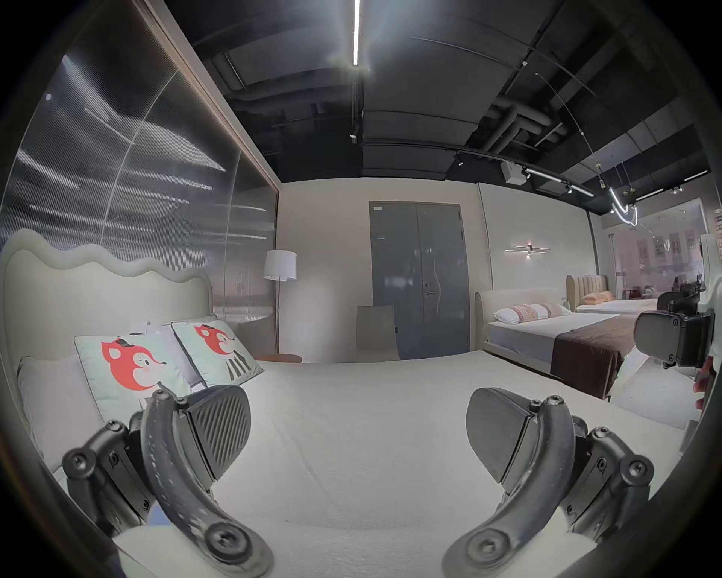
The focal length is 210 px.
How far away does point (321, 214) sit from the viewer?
2.968 meters

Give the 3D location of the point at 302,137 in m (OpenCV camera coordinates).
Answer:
(-1.031, -2.626, 3.018)

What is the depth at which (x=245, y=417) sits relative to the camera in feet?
0.315

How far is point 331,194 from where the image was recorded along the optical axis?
299.2 centimetres

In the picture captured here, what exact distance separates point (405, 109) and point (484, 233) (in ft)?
7.371

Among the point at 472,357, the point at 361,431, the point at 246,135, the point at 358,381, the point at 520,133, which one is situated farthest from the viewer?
the point at 520,133

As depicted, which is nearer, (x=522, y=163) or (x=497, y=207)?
(x=522, y=163)

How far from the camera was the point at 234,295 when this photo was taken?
72.63 inches

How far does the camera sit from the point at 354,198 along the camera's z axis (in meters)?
2.996

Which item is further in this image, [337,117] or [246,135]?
[337,117]

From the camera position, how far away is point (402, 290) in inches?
115.65

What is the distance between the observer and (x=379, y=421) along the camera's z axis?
62.3 centimetres

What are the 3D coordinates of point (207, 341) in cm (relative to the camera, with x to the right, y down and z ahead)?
(-74.0, 25.3, 83.4)

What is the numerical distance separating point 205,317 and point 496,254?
3760 mm

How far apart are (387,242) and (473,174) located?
2085mm

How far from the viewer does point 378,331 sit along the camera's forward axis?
2002mm

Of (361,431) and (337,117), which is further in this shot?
(337,117)

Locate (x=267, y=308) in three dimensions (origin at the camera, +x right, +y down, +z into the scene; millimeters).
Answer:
(-1222, 262, 2590)

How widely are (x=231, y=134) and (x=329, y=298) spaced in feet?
7.644

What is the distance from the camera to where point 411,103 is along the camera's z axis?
5.113 ft

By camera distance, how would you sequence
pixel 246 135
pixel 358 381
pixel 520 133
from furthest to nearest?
1. pixel 520 133
2. pixel 246 135
3. pixel 358 381

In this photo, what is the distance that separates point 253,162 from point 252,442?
2737mm

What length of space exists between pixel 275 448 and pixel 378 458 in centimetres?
28.3
